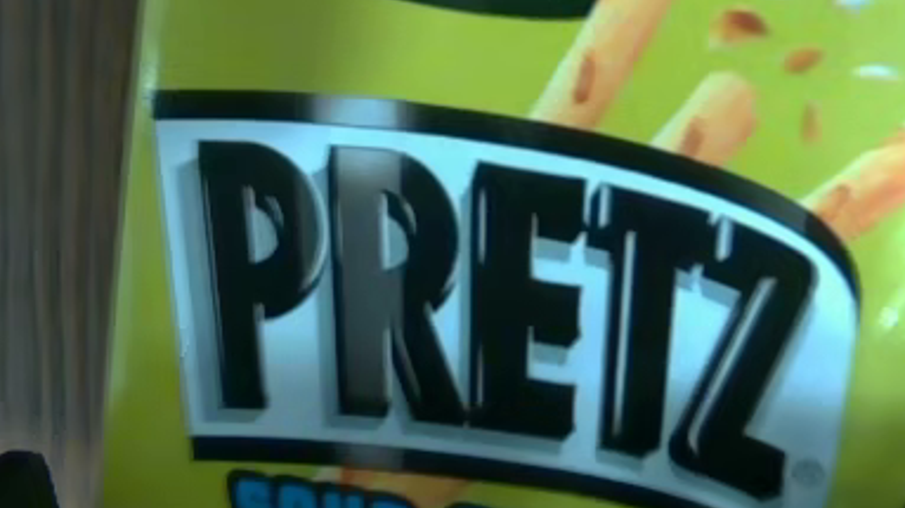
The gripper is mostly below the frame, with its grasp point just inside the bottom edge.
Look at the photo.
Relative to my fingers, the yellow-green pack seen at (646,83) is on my right.
